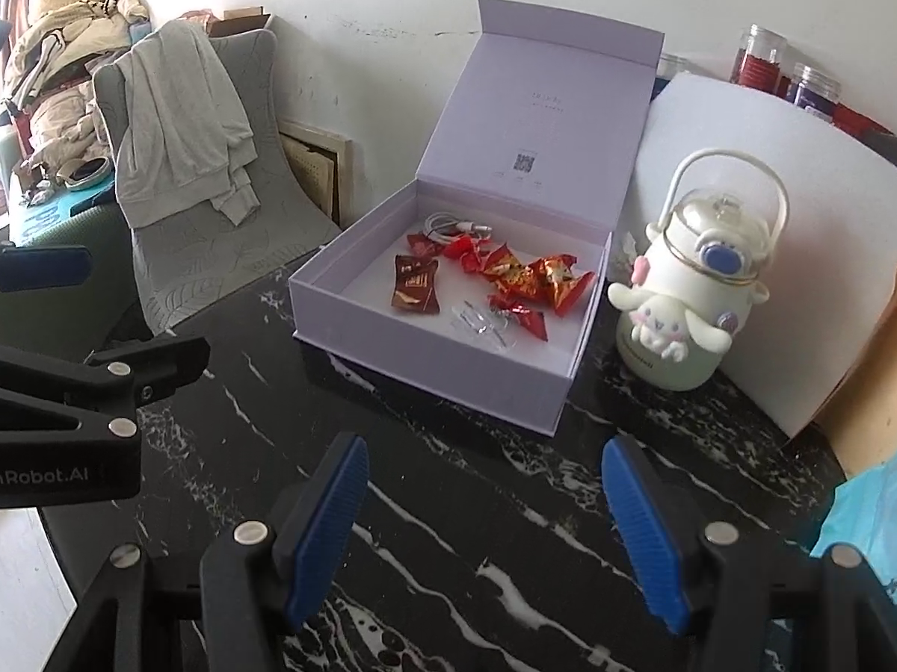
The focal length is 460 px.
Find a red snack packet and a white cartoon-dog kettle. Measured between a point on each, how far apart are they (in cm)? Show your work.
Red snack packet: at (501, 303), depth ≈ 40.4 cm
White cartoon-dog kettle: at (696, 290), depth ≈ 30.0 cm
Gap in the image plane ≈ 13.5 cm
Depth gap = 40.4 - 30.0 = 10.4 cm
Straight-line distance = √(gap in the image plane² + depth gap²) = √(13.5² + 10.4²) = 17.0 cm
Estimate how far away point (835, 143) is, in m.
0.272
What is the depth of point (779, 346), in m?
0.340
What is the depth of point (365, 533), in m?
0.249
